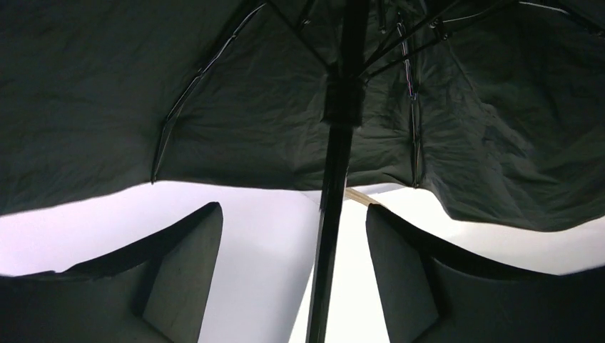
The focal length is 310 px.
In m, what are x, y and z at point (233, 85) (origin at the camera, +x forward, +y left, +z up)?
(0.353, 0.076, 0.098)

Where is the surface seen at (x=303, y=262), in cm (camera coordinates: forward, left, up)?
(89.7, -1.0, -26.5)

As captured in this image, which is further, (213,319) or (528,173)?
(213,319)

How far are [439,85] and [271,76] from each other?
0.573 ft

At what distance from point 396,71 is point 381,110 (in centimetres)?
5.2

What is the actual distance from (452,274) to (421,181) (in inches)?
17.67

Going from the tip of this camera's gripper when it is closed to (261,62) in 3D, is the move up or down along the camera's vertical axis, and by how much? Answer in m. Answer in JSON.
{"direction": "up", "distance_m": 0.135}

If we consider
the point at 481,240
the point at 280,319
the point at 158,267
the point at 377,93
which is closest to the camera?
the point at 158,267

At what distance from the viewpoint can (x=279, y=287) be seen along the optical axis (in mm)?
834

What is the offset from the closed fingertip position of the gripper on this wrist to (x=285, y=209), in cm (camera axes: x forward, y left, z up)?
(75.4, 3.9, -9.4)

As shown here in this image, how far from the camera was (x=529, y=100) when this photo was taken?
0.866ft

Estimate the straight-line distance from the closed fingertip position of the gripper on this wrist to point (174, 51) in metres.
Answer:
0.240

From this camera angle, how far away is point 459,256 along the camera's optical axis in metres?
0.083

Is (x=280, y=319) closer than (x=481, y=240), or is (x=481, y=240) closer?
(x=481, y=240)

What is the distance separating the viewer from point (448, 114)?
32.3 centimetres

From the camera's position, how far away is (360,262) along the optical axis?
2.339 feet

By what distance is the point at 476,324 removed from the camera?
6.0 centimetres

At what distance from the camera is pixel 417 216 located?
65.9 centimetres

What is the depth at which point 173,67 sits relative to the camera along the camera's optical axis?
31.9cm

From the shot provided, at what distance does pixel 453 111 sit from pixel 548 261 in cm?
28.8

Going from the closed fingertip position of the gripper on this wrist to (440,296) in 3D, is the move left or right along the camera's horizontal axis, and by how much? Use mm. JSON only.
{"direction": "right", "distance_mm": 36}

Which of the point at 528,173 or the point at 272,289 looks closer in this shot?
the point at 528,173

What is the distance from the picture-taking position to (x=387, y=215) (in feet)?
0.400

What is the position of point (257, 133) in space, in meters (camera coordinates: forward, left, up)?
(0.394, 0.053, 0.047)

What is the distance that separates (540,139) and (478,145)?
0.056 m

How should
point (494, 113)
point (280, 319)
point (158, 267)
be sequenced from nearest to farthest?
point (158, 267), point (494, 113), point (280, 319)

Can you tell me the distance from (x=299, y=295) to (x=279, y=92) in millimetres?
672
